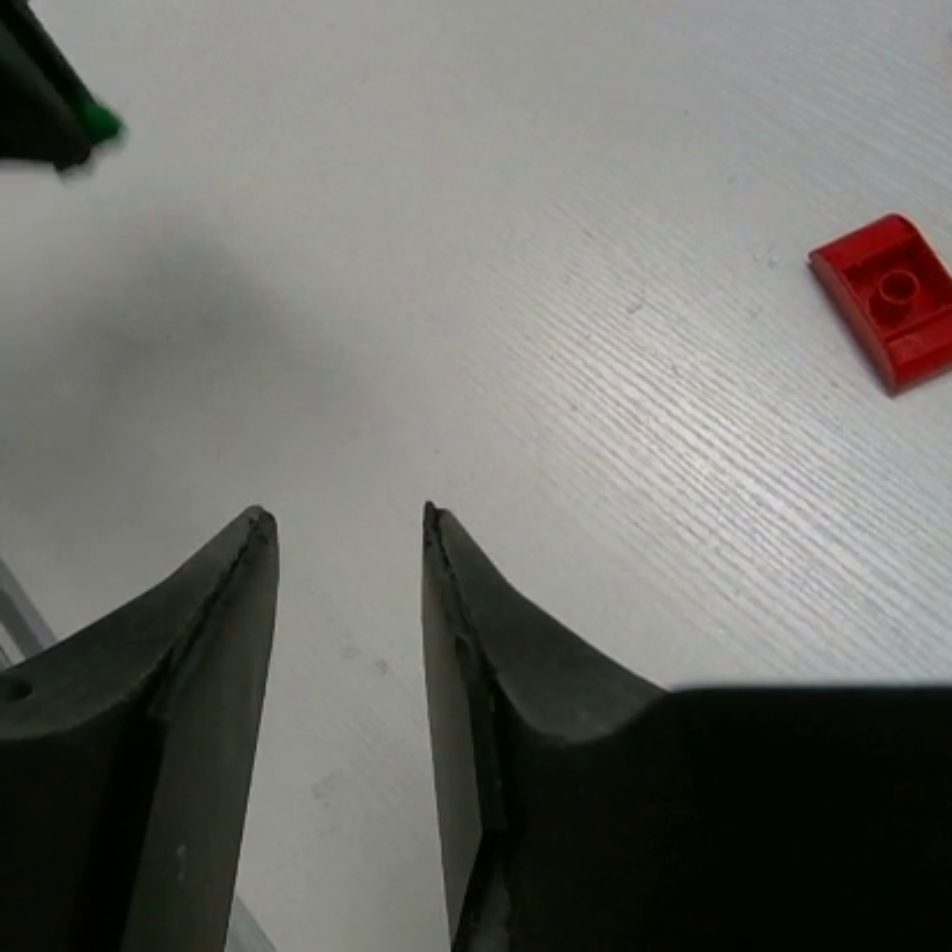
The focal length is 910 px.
**Question:** Would you say the small red plastic brick @ (918, 329) is left or right of the gripper?
**Answer:** right

**Question:** Moving forward 0.08 meters along where it's aimed, does the hand stay short of the small red plastic brick @ (918, 329)?
**Answer:** yes

